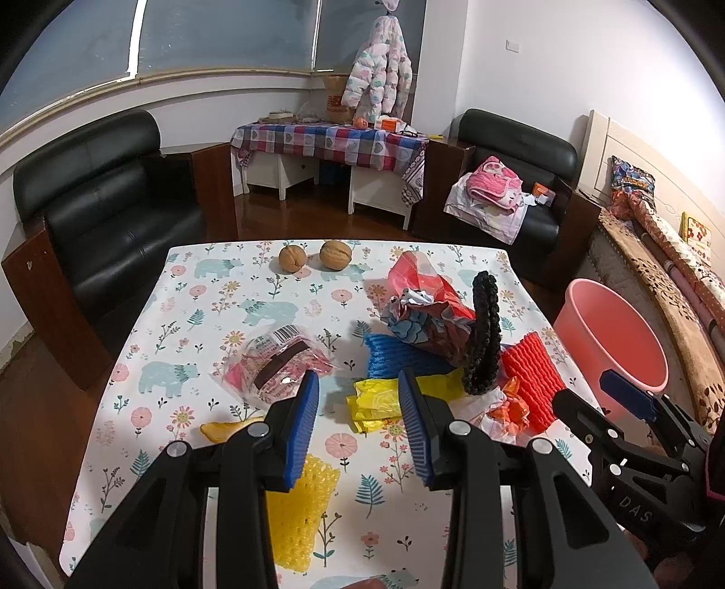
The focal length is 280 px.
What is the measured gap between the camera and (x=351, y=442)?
0.617ft

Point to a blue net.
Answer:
[399,357]

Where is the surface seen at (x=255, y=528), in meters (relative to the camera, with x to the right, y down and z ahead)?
(-0.022, 0.046, 0.042)

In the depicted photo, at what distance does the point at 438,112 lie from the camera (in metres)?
1.471

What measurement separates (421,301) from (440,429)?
0.421ft

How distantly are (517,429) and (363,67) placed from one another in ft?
5.653

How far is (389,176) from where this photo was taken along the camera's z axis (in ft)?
4.470

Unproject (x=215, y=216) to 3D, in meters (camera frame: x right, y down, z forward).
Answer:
(-0.543, -0.340, 0.905)

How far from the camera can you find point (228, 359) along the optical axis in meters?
0.230

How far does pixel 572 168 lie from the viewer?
1191mm

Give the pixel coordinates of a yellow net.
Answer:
(298,507)

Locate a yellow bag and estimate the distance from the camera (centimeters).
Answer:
(380, 399), 18.7 centimeters

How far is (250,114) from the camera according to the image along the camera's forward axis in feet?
4.970

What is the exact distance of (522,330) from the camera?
11.62 inches

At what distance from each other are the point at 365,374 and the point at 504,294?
0.758 ft

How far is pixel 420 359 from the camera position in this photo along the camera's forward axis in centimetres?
22.4

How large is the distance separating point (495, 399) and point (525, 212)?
4.071 feet

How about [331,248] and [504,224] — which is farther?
[504,224]

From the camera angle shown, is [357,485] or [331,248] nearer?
[357,485]
